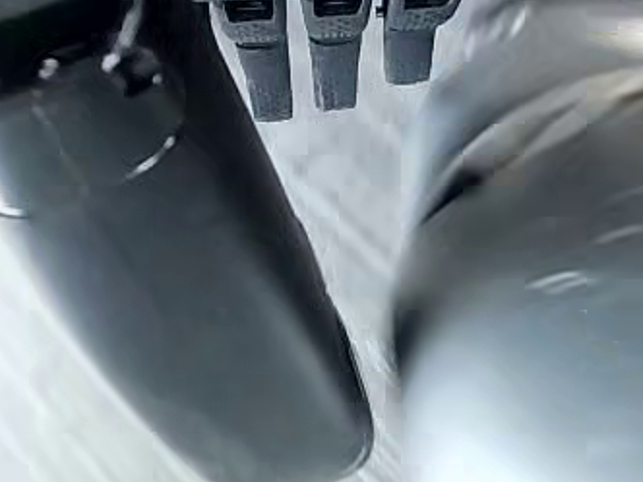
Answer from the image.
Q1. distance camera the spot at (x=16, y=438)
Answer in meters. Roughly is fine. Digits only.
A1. 0.83

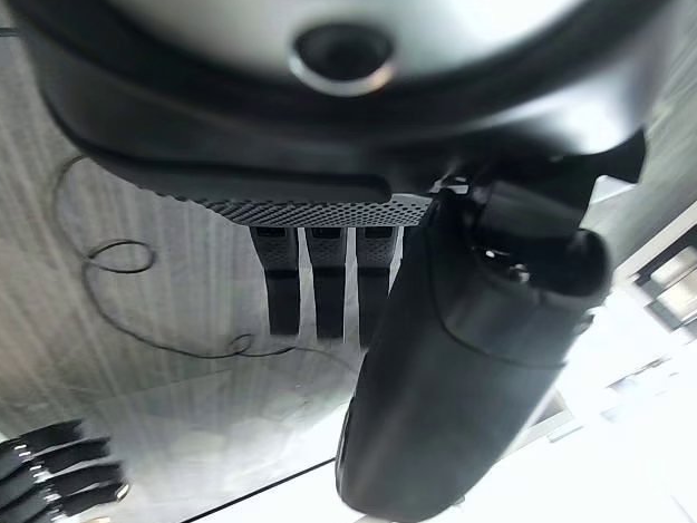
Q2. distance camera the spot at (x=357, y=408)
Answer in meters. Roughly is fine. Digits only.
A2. 0.10

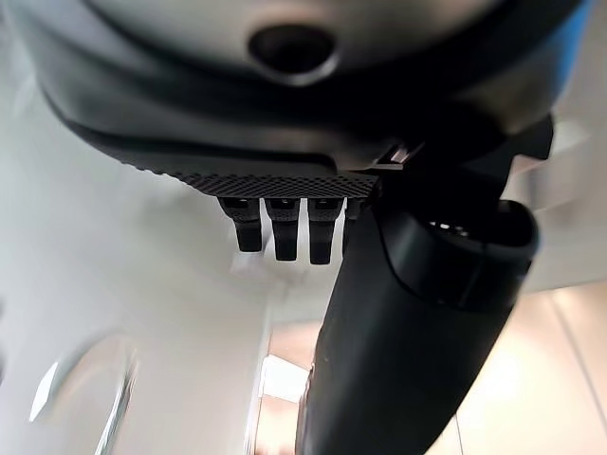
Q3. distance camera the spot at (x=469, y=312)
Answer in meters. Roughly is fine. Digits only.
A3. 0.07

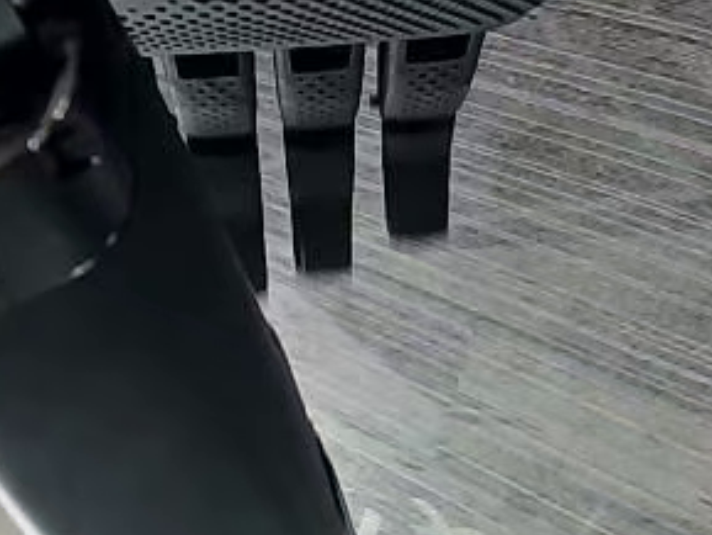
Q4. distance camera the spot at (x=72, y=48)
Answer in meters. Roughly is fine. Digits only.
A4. 0.06

